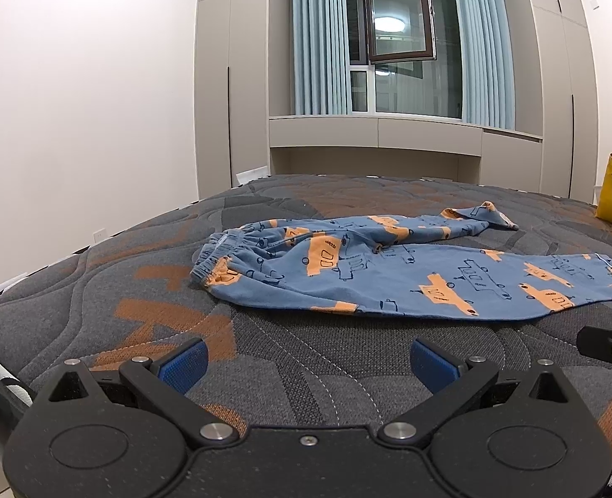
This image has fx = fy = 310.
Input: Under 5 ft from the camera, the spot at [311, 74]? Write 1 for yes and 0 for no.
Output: 0
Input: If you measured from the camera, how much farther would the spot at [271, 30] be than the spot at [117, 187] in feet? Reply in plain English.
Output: By about 1.2 ft.
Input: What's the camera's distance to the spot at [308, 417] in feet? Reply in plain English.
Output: It's 0.5 ft away.
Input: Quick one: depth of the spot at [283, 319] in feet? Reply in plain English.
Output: The camera is 0.9 ft from the spot at [283, 319].
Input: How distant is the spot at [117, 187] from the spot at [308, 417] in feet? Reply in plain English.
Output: Around 5.2 ft, point to point.
